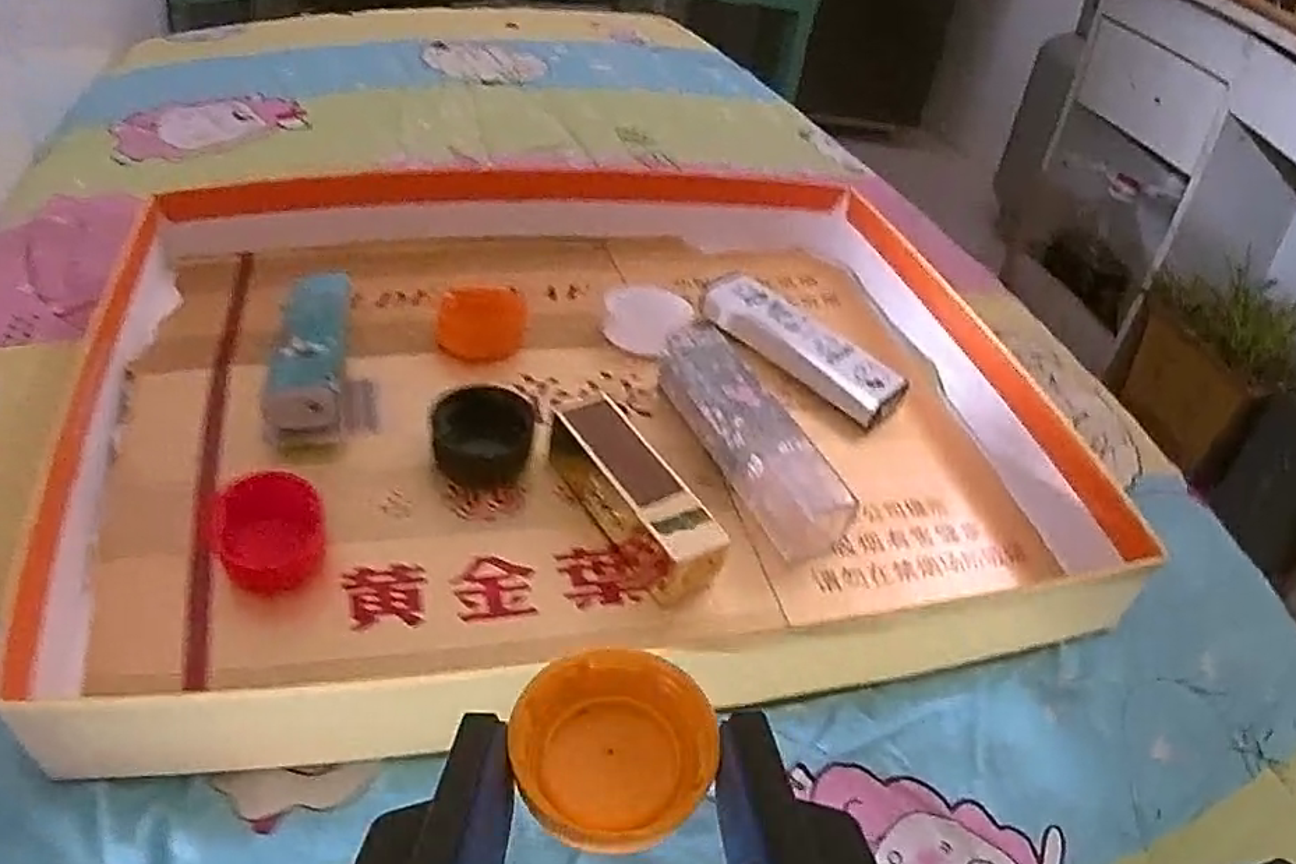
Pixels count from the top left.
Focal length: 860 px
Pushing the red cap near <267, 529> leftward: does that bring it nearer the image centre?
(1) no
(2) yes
1
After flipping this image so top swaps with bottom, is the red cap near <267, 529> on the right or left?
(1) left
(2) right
1
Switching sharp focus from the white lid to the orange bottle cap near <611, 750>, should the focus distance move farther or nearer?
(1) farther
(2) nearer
2
